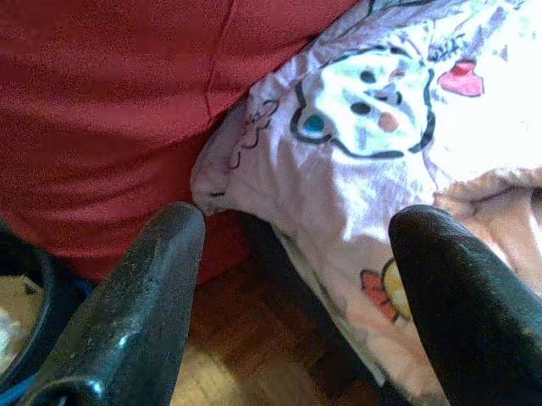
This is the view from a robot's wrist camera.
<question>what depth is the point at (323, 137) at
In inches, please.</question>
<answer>The point at (323, 137) sits about 16 inches away.</answer>
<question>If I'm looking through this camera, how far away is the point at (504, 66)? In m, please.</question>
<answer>Maybe 0.45 meters.</answer>
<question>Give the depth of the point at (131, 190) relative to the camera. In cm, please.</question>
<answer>It's roughly 49 centimeters from the lens.</answer>
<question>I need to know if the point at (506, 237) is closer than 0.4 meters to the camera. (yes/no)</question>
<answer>yes</answer>
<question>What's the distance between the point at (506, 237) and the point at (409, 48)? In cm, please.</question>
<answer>About 31 centimeters apart.</answer>
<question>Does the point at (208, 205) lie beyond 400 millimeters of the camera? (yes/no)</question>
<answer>yes</answer>
